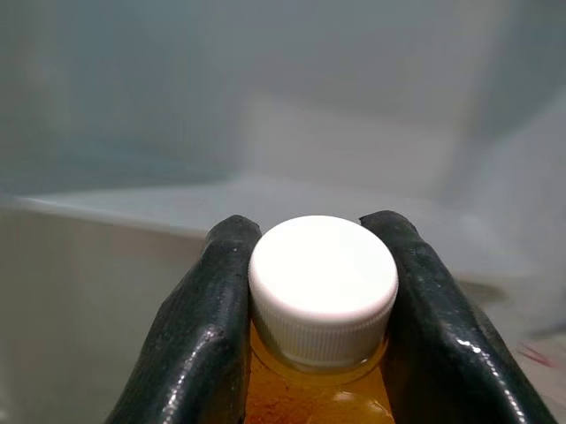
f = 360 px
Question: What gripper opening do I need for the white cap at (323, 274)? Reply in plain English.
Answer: Measured across, the white cap at (323, 274) comes to 2.6 cm.

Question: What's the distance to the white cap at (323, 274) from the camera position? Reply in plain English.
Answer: Relative to the camera, the white cap at (323, 274) sits at a depth of 6.4 cm.

